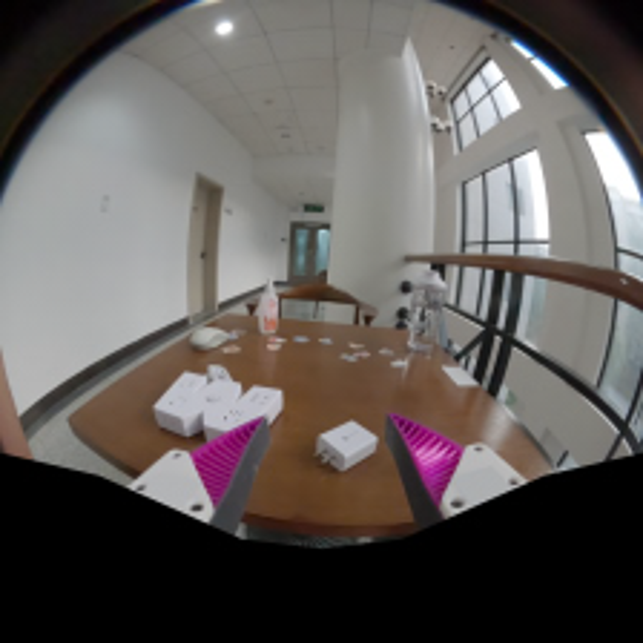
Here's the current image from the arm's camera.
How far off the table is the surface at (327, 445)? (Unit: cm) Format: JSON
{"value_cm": 2.0}
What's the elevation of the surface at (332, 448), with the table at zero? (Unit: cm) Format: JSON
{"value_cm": 2.2}
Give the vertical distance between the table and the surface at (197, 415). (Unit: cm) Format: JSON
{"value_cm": 2.8}
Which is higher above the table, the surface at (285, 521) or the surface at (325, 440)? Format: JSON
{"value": "surface at (325, 440)"}
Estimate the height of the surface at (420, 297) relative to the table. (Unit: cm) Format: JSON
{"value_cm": 13.8}
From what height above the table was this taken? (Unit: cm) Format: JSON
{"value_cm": 20.3}
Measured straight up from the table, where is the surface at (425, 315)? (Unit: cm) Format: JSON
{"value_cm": 9.8}
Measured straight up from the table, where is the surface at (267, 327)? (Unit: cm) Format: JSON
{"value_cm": 1.8}
